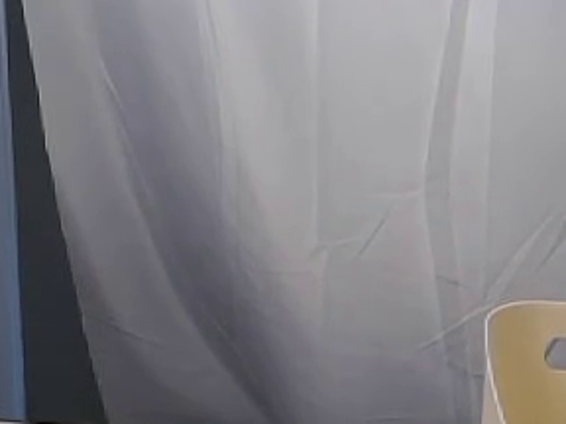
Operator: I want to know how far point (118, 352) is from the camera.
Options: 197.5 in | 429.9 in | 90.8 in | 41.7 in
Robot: 41.7 in
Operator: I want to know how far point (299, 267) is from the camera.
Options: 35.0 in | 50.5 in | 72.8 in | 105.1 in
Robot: 35.0 in
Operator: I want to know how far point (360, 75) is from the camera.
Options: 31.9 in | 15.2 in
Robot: 31.9 in
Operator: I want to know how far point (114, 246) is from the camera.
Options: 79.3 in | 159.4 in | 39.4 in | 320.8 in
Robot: 39.4 in
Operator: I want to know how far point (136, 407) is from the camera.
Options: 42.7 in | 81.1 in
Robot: 42.7 in
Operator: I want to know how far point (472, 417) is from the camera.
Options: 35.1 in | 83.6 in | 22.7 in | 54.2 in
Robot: 35.1 in
